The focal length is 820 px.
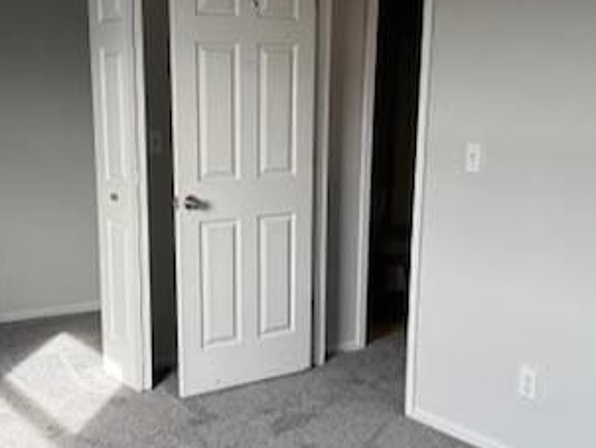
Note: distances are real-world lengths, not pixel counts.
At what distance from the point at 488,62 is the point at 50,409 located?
244 cm

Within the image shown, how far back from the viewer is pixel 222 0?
12.4 ft

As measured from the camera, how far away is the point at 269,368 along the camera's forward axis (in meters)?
4.17

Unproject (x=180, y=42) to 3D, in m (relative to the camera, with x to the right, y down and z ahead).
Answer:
(-0.52, -0.80, 3.69)

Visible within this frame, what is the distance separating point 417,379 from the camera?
369cm

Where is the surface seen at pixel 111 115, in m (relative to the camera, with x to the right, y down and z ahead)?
(-0.88, -0.51, 3.91)

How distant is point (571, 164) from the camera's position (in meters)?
3.00

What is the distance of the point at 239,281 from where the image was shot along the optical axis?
4.00m

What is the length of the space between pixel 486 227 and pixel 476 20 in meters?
0.81

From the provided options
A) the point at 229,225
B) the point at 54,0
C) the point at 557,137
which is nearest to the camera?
the point at 557,137

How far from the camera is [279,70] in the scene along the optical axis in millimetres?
3975

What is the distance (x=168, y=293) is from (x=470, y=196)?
5.84 ft

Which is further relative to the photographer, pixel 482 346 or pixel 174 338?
pixel 174 338

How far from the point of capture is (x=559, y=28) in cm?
301

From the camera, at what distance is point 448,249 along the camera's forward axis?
3.51 m

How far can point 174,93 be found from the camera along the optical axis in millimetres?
3700

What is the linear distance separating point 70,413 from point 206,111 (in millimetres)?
1515

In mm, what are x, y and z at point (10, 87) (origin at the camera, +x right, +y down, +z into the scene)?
(-1754, -826, 5032)

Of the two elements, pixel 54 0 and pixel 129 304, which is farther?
pixel 54 0

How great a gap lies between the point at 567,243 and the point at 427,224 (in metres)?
0.69

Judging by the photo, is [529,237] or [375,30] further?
[375,30]

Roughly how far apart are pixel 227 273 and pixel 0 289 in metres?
1.93

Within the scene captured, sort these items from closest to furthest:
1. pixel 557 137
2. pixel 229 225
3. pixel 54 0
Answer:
1. pixel 557 137
2. pixel 229 225
3. pixel 54 0
